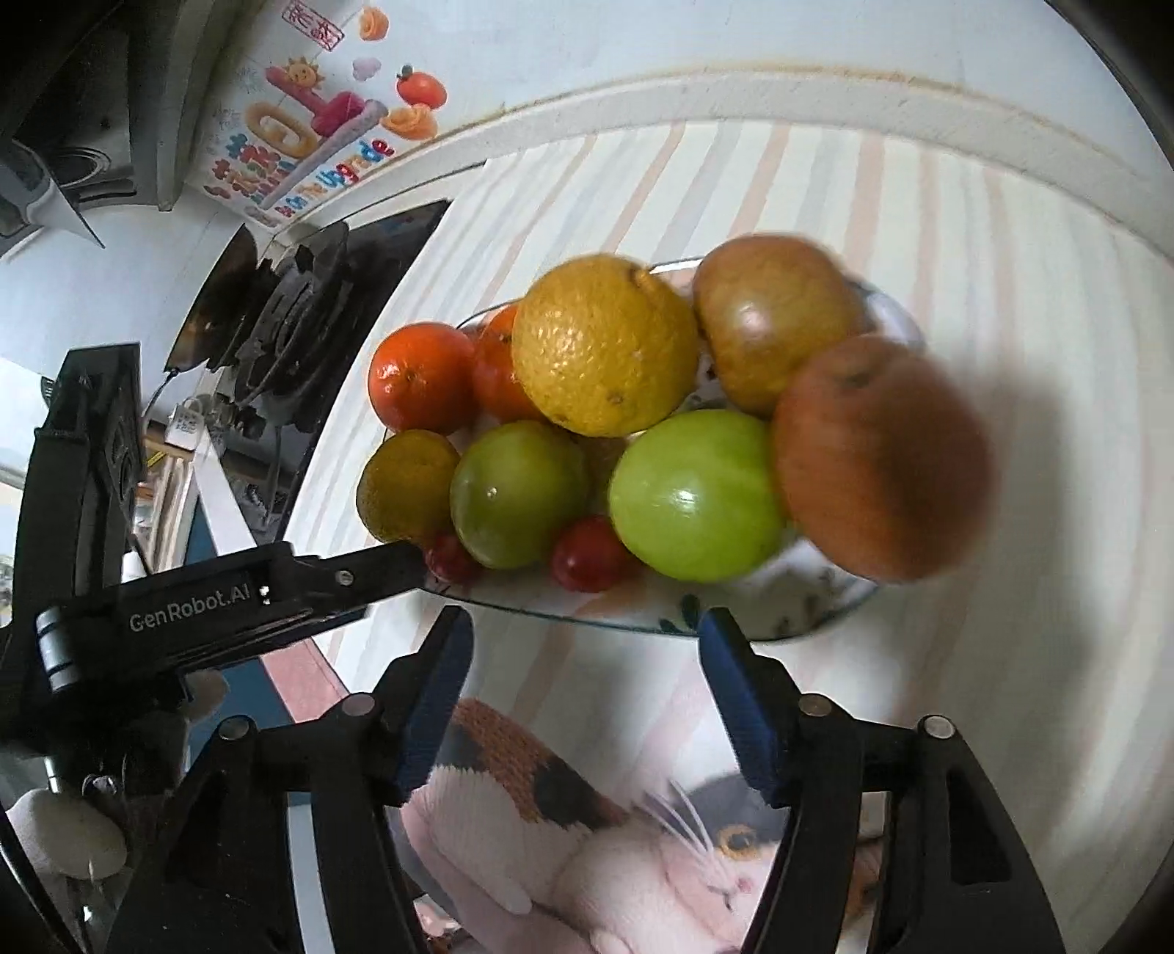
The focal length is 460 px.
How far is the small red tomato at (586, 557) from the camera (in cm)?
15.9
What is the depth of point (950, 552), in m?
0.08
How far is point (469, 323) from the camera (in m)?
0.24
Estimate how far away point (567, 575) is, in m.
0.16
